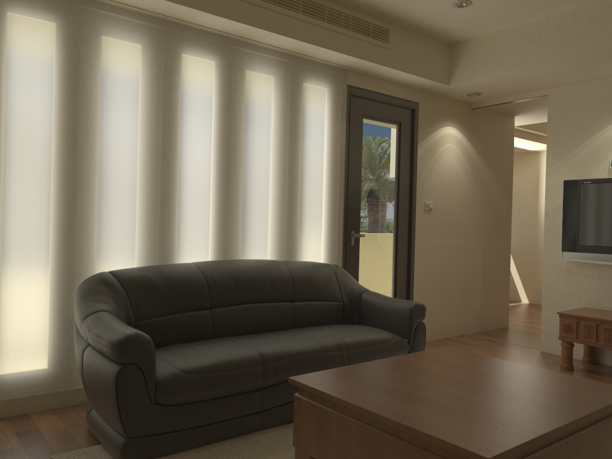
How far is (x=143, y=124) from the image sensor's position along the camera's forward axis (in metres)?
3.61

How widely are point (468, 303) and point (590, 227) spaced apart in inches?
65.7

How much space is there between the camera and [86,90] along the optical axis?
337 centimetres

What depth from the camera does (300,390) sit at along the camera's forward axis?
243 centimetres

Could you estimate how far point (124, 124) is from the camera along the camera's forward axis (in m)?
3.52

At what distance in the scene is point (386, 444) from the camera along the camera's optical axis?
6.56 feet

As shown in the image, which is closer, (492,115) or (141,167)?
(141,167)

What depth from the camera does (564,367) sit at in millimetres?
4561

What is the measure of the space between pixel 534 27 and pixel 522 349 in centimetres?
304

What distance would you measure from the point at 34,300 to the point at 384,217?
318 cm

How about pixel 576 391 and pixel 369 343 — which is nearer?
pixel 576 391

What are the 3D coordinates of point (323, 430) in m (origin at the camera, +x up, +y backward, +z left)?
(-0.87, -2.28, -0.08)

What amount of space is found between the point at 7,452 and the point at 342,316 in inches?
94.1

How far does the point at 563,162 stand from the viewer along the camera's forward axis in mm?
5116

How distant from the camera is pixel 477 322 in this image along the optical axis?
615 centimetres

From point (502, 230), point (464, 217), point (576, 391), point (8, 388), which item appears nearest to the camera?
point (576, 391)

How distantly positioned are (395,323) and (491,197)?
9.87 ft

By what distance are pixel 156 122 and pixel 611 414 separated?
123 inches

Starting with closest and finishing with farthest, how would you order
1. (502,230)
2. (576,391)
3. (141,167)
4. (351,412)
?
(351,412), (576,391), (141,167), (502,230)

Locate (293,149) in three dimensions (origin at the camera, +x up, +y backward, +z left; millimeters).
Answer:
(663, -4402, 102)

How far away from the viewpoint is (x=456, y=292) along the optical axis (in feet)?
19.3

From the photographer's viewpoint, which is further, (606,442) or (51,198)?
(51,198)

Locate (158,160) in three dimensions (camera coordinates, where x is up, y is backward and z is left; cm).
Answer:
(48, -368, 103)
